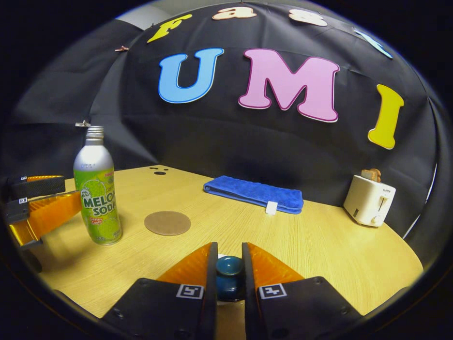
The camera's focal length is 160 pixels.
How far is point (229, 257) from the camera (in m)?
0.11
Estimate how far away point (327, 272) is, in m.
0.19
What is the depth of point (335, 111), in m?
0.44
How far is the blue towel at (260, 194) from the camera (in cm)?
58.5
